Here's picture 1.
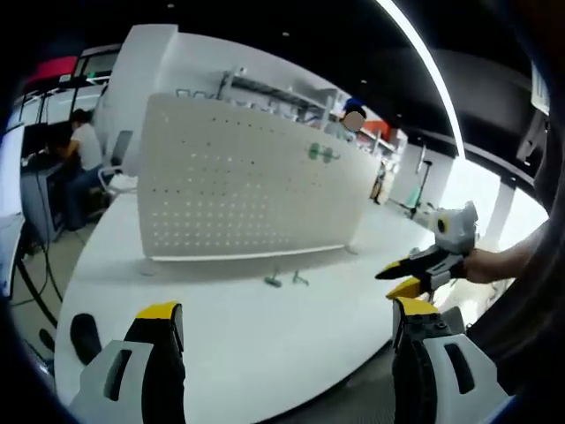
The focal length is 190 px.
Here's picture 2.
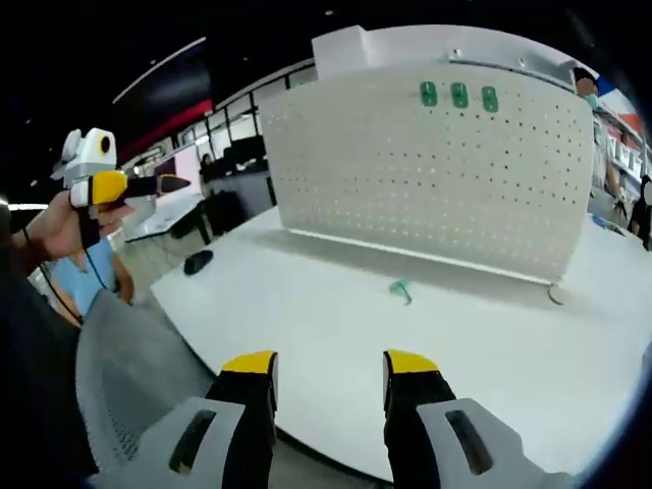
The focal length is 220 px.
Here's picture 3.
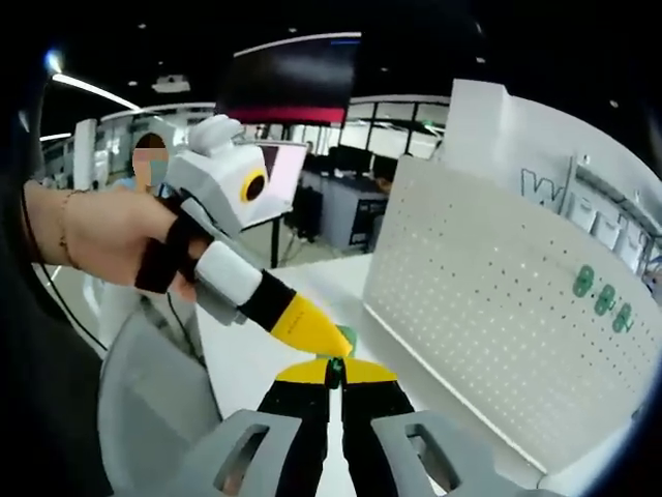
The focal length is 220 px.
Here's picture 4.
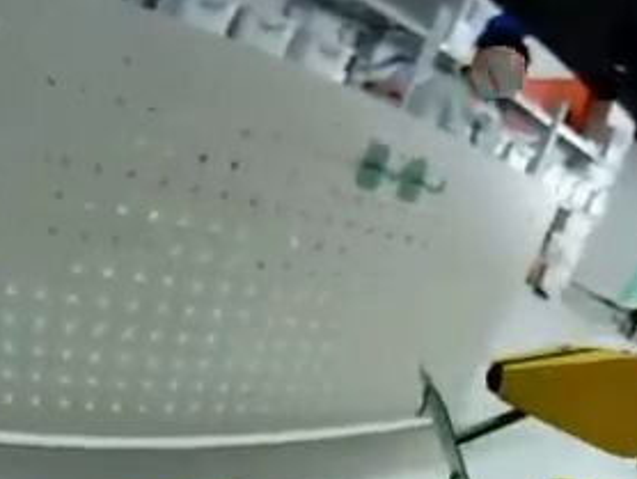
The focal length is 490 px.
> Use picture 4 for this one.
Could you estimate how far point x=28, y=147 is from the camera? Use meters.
Point x=28, y=147 sits about 0.29 meters away.
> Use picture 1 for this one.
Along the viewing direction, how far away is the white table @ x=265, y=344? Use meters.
That's 0.27 meters.
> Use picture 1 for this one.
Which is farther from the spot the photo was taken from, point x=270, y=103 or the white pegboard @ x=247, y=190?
Looks like point x=270, y=103.
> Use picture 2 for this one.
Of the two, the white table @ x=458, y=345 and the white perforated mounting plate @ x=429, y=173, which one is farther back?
It's the white perforated mounting plate.
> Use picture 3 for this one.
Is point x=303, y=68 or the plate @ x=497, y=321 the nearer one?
The closer one is the plate @ x=497, y=321.
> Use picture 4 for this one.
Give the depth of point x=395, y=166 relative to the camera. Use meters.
Roughly 0.45 meters.
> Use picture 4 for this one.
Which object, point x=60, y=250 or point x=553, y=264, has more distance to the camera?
Point x=553, y=264.
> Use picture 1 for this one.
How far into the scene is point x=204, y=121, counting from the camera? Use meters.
The camera is 0.30 meters from point x=204, y=121.
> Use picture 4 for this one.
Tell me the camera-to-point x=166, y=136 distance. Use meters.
Close to 0.34 meters.
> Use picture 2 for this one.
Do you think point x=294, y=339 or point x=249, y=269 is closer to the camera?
Pretty sure it's point x=294, y=339.
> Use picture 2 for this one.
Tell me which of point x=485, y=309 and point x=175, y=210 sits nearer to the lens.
Point x=485, y=309 is closer.
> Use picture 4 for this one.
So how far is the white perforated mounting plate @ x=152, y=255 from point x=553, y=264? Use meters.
approx 4.76 meters
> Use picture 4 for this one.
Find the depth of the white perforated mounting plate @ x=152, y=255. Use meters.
Estimated at 0.37 meters.
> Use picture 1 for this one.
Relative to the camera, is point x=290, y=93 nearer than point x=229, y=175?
no
